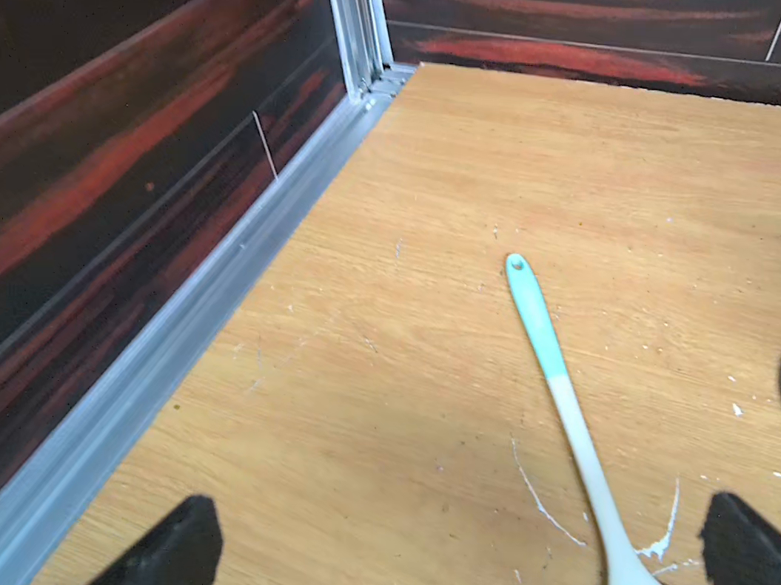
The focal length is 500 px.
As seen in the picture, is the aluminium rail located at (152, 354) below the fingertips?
No.

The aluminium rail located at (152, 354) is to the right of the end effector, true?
No.

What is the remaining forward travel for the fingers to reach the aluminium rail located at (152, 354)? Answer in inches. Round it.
9 inches.

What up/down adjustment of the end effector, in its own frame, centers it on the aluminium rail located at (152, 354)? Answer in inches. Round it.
6 inches down.

